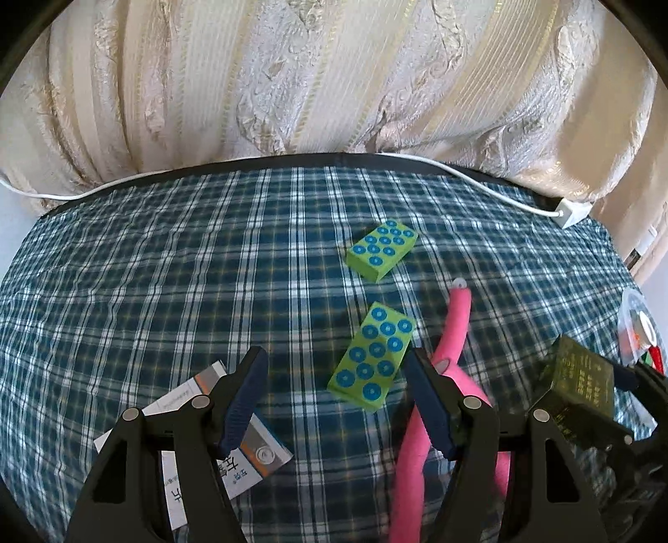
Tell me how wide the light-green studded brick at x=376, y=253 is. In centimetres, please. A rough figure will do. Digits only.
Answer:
3
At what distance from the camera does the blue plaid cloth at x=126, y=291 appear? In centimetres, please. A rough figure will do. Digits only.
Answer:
16
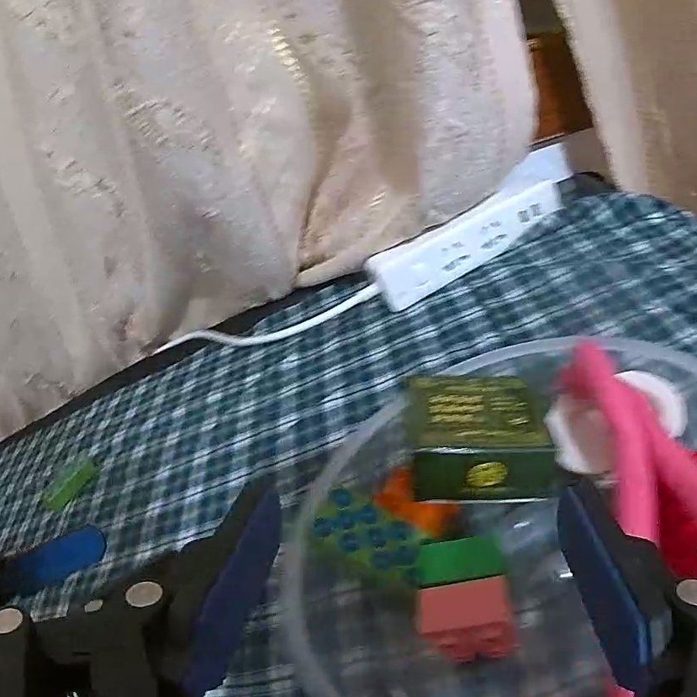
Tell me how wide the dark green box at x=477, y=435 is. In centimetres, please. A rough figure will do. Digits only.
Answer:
6
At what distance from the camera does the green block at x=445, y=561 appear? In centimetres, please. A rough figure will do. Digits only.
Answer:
19
